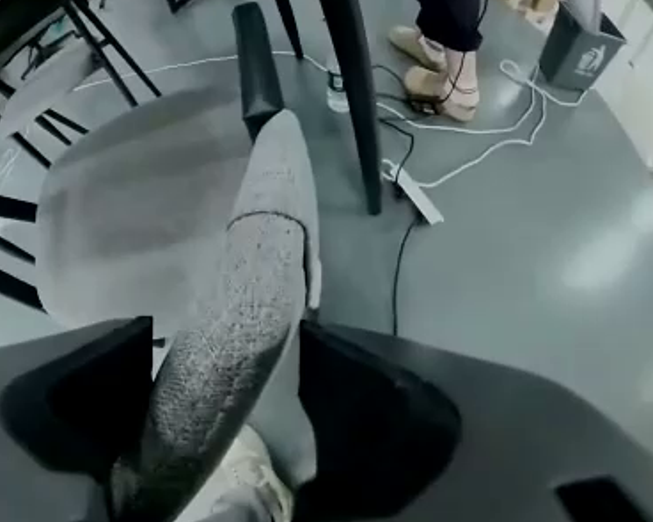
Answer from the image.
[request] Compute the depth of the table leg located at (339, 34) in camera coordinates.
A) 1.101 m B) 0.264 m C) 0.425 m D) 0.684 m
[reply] B)
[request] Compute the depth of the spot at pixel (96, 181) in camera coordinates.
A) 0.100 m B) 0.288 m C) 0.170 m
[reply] B)
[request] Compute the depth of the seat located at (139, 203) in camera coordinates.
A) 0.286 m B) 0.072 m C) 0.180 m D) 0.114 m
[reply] A)
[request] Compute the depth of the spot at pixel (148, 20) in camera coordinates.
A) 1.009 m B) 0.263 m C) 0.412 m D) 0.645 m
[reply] A)
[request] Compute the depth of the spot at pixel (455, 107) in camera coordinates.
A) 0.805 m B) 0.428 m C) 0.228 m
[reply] A)
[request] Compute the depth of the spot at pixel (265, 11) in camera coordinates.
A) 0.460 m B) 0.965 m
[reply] B)
